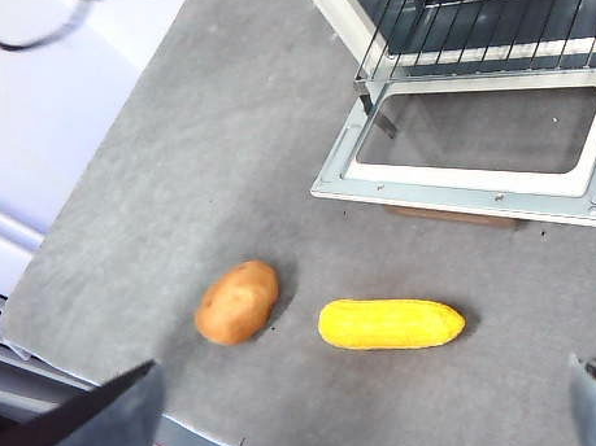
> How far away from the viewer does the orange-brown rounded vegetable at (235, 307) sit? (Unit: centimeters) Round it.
About 56 cm from the camera.
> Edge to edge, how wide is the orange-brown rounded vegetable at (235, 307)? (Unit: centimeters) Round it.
6 cm or so.
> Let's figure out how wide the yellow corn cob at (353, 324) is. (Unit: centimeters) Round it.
That'd be about 4 cm.
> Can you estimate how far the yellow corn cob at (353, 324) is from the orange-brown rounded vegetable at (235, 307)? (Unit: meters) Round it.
Approximately 0.13 m.
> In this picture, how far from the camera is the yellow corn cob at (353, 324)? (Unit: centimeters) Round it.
About 49 cm from the camera.
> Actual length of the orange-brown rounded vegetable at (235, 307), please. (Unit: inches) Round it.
It measures roughly 4 in.
